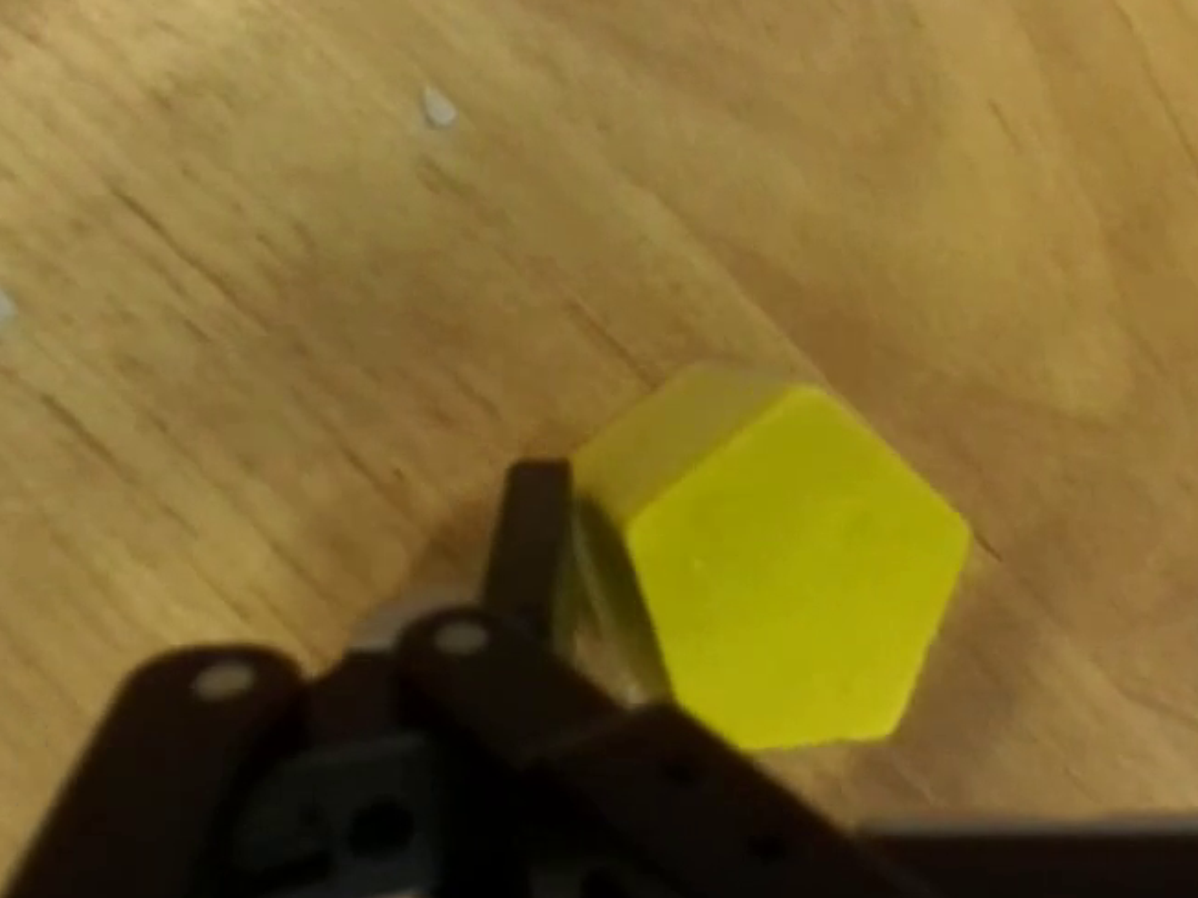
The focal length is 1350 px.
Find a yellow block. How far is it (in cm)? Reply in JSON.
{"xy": [783, 540], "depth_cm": 15.1}
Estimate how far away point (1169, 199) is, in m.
0.201
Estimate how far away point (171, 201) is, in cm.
16.5
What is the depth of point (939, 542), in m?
0.157
